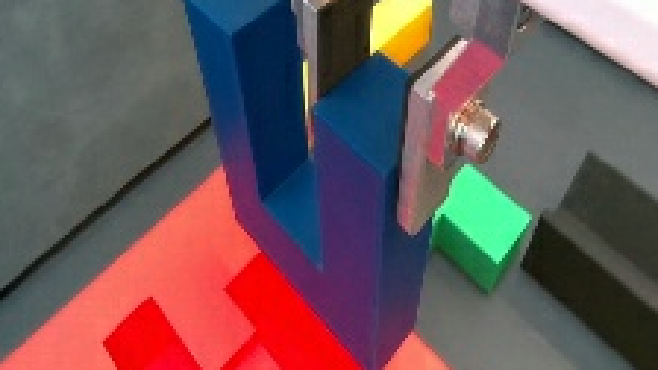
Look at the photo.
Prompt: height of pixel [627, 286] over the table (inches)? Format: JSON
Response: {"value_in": 1.9}

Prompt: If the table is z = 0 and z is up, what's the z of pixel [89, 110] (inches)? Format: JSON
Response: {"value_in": 1.9}

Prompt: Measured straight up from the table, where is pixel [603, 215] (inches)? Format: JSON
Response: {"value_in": 0.7}

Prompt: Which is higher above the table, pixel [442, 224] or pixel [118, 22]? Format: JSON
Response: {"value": "pixel [118, 22]"}

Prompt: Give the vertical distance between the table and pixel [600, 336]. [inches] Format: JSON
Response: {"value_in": 0.0}

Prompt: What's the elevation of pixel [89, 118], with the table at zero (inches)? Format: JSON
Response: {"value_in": 1.7}

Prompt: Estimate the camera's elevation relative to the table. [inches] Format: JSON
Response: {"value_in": 11.6}

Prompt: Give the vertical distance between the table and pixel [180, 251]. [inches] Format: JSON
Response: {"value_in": 2.1}

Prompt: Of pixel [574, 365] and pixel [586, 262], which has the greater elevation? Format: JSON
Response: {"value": "pixel [586, 262]"}

